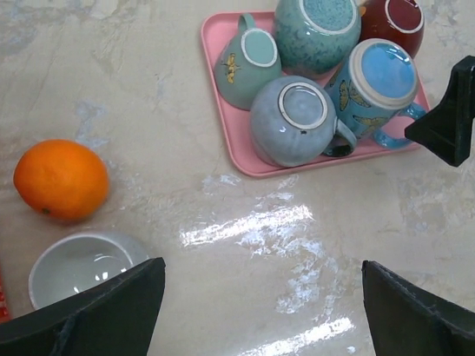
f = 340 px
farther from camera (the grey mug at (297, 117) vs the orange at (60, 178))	the grey mug
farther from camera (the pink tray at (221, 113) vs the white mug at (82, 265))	the pink tray
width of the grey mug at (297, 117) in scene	96 mm
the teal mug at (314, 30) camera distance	374 mm
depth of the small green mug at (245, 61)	372 mm
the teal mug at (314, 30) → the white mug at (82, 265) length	354 mm
